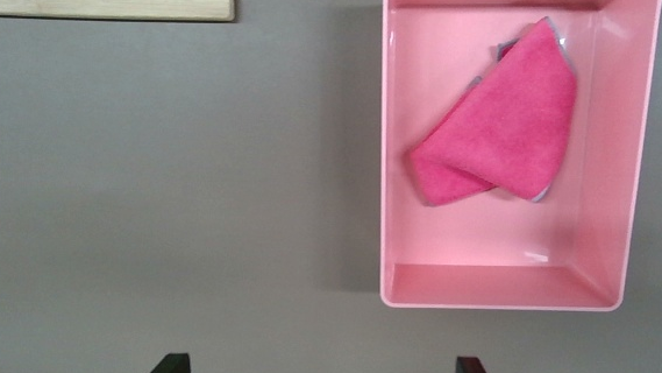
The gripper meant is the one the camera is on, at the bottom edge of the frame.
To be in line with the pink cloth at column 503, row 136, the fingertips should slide 17.2 cm to the right.
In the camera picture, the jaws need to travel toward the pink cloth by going up.
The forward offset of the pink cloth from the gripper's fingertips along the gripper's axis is 33.6 cm.
